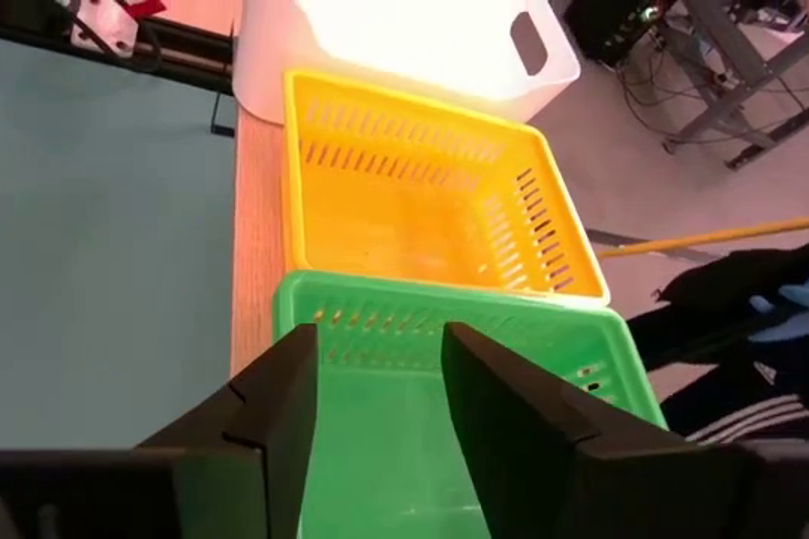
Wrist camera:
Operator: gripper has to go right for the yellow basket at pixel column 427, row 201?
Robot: yep
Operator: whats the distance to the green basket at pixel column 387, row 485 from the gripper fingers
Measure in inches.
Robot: approx. 4.8 in
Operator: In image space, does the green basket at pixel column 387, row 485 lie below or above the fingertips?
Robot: below
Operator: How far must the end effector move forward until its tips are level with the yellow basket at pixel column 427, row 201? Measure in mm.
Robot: approx. 194 mm
